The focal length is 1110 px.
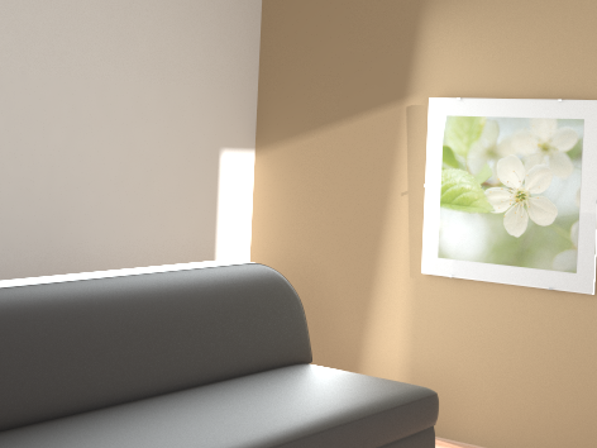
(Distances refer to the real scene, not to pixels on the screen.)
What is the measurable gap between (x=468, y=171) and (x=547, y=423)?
3.77 feet

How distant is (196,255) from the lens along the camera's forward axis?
5448mm

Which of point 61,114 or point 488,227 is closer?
point 61,114

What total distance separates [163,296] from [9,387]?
0.80 m

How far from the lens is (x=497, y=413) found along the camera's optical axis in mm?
5054

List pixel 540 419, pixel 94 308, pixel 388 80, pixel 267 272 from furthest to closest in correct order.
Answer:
pixel 388 80, pixel 540 419, pixel 267 272, pixel 94 308

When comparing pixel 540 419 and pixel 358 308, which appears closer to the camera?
pixel 540 419

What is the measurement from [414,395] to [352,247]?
1589 millimetres

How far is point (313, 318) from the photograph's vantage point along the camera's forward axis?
5.60 meters

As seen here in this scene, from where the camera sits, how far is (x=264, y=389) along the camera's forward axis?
3.84 meters

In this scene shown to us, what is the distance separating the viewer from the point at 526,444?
16.3ft

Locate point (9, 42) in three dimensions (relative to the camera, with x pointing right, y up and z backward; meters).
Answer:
(-1.15, 0.72, -4.37)

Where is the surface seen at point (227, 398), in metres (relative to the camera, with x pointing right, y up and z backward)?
(-0.24, -0.57, -3.68)

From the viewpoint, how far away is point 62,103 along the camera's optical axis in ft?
15.2

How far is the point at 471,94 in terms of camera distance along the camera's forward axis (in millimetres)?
5071

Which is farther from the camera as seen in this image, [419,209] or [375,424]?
[419,209]

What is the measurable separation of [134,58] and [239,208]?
1081 mm

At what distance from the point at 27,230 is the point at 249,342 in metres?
1.10

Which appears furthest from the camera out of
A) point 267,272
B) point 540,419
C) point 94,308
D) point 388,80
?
point 388,80

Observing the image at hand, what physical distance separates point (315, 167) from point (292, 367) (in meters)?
1.56

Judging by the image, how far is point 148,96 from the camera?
5.07 m

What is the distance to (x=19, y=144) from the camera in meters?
4.46

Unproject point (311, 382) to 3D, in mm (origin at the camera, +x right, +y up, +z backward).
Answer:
(45, -561, -3983)
